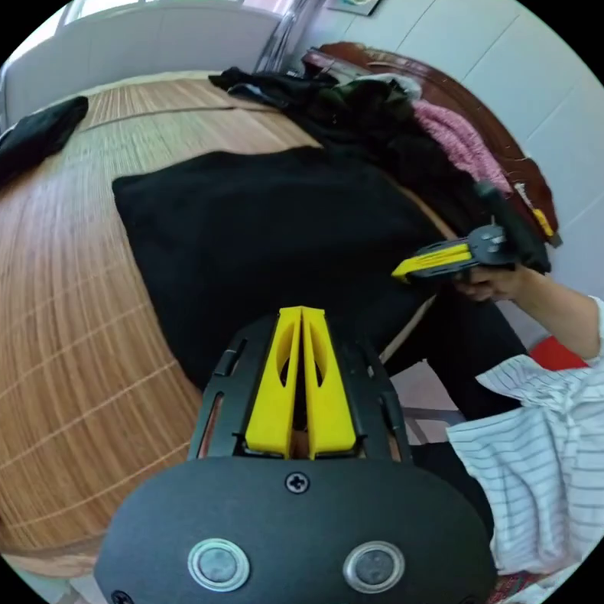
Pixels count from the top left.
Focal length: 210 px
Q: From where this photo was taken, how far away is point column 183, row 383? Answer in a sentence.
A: Along the camera's viewing axis, point column 183, row 383 is 17.2 cm out.
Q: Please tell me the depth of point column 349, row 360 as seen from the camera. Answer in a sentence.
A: The estimated depth of point column 349, row 360 from the camera is 8.9 cm.
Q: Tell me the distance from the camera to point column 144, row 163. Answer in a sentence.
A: The photo places point column 144, row 163 at a depth of 28.1 cm.
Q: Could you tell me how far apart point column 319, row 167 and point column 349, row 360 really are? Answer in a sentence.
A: From point column 319, row 167 to point column 349, row 360 it is 44.4 cm.
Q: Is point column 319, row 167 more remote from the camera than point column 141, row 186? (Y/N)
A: Y
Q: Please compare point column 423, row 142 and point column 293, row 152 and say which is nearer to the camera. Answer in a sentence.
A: Of point column 293, row 152 and point column 423, row 142, the one nearer the lens is point column 293, row 152.
